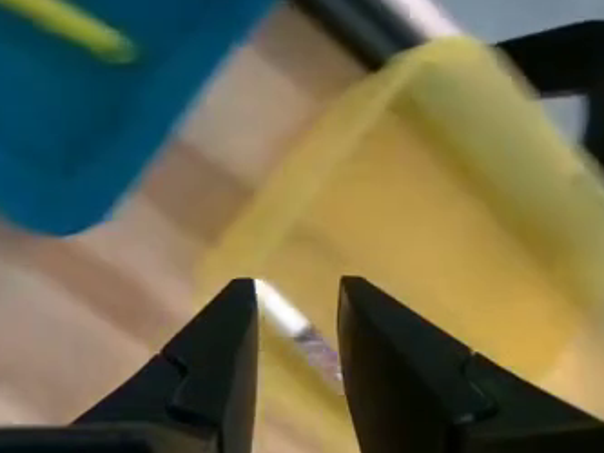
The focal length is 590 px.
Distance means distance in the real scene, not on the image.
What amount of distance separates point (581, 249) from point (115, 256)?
20.3 centimetres

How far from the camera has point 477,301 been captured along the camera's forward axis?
0.282 m

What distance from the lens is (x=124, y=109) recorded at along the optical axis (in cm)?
21.0

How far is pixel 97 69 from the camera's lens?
8.11 inches

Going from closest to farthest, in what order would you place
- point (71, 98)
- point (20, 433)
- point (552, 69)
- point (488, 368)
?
point (20, 433), point (488, 368), point (71, 98), point (552, 69)

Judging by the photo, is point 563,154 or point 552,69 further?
point 552,69

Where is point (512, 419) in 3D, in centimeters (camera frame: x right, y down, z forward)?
(2.1, 1.9, 6.1)

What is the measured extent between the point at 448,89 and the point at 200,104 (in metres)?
0.093

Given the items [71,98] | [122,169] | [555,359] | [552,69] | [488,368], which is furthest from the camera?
[555,359]

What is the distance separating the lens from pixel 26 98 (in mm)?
197

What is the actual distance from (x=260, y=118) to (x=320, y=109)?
0.087ft

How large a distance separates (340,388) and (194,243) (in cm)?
9.1

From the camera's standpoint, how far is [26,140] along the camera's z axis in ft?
0.652

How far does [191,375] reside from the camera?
68 mm

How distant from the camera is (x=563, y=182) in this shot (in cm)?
24.2

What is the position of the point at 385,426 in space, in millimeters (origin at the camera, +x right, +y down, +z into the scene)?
(11, 27, 81)

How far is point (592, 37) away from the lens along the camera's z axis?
26.7 centimetres

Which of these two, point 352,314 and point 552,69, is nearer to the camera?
point 352,314

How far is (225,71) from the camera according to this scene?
227 mm

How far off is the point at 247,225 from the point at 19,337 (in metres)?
0.094

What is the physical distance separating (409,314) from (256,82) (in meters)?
0.163

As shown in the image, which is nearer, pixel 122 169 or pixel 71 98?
pixel 122 169

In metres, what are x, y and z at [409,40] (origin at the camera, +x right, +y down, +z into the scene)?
(0.042, -0.075, 0.238)
